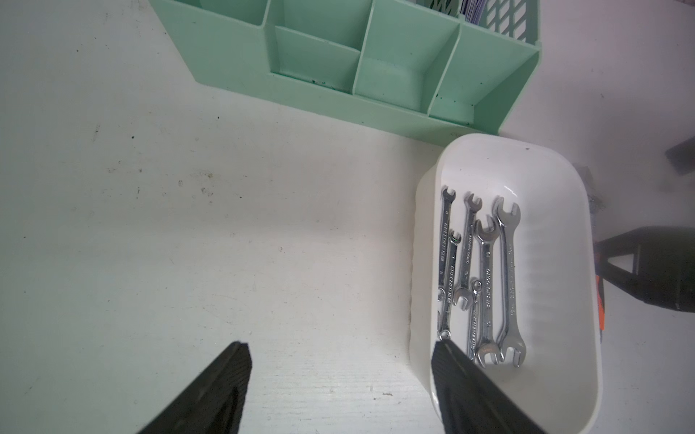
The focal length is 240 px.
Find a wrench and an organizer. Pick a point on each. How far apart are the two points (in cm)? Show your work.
Wrench: pixel (488, 347), depth ≈ 26.4 cm
Organizer: pixel (387, 65), depth ≈ 27.0 cm
Difference in the image plane ≈ 31.0 cm
Depth difference = 27.0 − 26.4 = 0.6 cm
Total distance = √(difference in the image plane² + depth difference²) = √(31.0² + 0.6²) = 31.0 cm
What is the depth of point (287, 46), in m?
0.230
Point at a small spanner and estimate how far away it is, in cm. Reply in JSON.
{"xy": [462, 293], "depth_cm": 26.8}
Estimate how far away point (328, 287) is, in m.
0.247
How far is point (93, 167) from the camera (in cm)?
22.6
